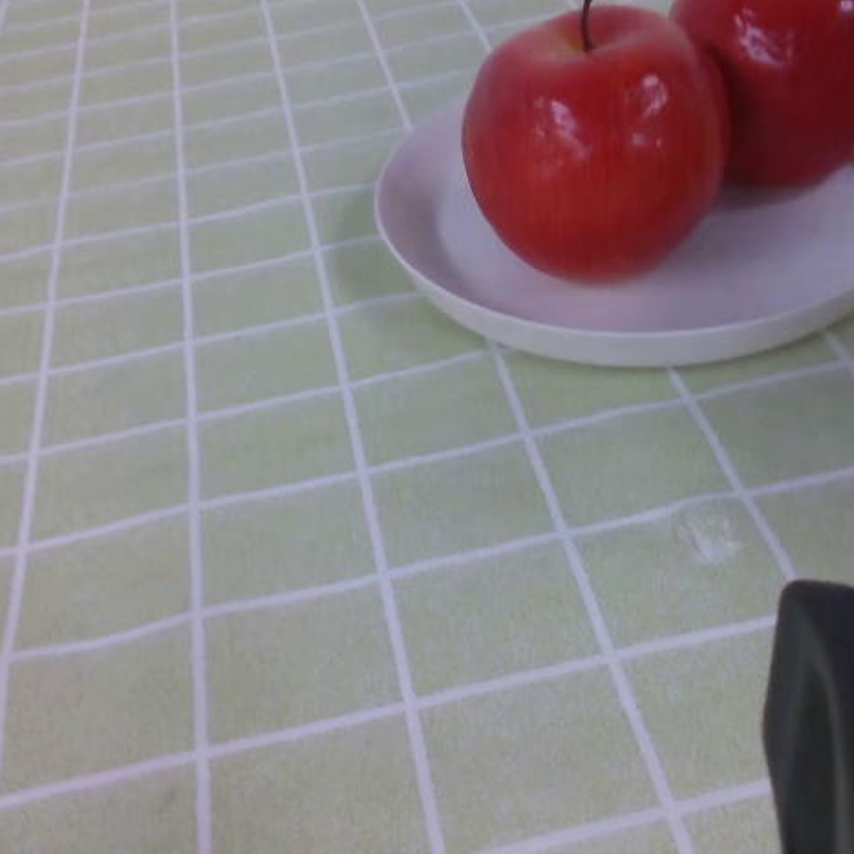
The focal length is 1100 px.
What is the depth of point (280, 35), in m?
0.550
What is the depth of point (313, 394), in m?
0.342
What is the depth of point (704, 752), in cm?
23.5
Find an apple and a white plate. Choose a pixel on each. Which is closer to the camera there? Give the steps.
Apple: pixel (595, 114), depth: about 30.2 cm
White plate: pixel (778, 264), depth: about 35.3 cm
Compare the depths: 30.2 < 35.3
Closer: apple
